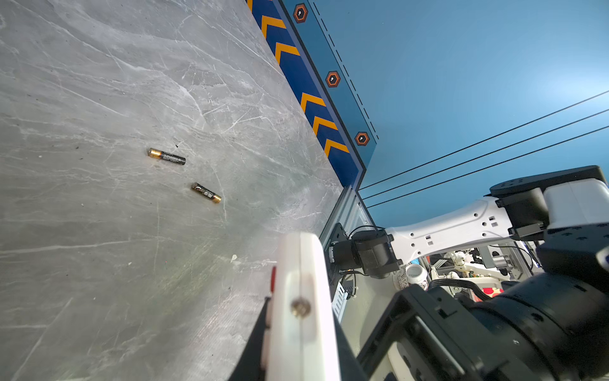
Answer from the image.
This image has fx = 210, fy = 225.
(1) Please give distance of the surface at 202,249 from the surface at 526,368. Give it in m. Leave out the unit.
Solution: 0.30
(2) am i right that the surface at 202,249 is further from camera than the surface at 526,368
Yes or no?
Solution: yes
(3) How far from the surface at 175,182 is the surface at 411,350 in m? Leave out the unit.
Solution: 0.30
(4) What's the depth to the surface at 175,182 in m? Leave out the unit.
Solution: 0.29
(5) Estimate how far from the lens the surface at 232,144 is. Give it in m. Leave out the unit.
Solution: 0.39
